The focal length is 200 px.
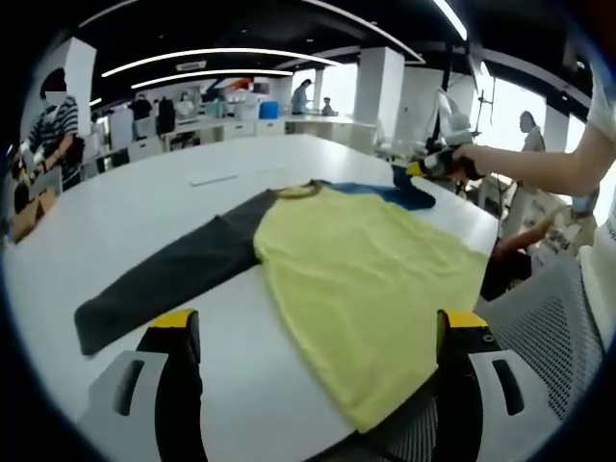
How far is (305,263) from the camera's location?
10.95 inches

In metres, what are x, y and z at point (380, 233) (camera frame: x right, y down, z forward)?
(0.115, 0.011, 0.353)

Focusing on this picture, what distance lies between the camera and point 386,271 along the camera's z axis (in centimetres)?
27.2

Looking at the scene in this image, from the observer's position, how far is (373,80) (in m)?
3.227

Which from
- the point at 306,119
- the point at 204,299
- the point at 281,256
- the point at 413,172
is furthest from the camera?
the point at 306,119

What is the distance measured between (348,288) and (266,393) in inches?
6.21

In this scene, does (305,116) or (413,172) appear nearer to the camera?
(413,172)

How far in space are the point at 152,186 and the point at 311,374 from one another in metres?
0.609

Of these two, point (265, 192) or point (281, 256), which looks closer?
point (281, 256)

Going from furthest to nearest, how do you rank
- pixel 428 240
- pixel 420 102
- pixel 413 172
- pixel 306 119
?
pixel 420 102 > pixel 306 119 > pixel 413 172 > pixel 428 240

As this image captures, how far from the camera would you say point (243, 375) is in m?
0.141

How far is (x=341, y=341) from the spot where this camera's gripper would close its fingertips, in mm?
89

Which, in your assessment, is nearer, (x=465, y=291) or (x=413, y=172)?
(x=465, y=291)

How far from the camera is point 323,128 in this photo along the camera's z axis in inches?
116.08

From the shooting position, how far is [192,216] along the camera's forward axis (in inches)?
13.36

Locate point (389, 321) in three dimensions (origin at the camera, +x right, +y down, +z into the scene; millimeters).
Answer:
(82, 106, 201)

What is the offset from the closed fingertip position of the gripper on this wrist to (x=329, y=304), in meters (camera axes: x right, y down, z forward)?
(0.018, 0.038, 0.097)

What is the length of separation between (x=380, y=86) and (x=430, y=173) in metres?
3.979

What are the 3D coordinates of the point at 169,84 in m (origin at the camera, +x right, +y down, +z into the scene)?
(-4.070, -3.969, 3.471)

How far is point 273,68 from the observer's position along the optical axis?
4964mm

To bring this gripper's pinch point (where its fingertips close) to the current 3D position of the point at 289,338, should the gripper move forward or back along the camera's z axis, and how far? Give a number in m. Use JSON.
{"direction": "forward", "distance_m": 0.058}

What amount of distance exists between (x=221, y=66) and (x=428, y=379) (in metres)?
6.787

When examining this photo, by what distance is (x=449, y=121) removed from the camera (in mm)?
311

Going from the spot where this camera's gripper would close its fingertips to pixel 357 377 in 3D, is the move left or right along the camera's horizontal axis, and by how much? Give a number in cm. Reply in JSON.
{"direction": "right", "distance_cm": 4.0}

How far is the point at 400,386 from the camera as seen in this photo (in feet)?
0.436

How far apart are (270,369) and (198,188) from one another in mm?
448

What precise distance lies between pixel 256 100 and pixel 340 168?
6.960 ft
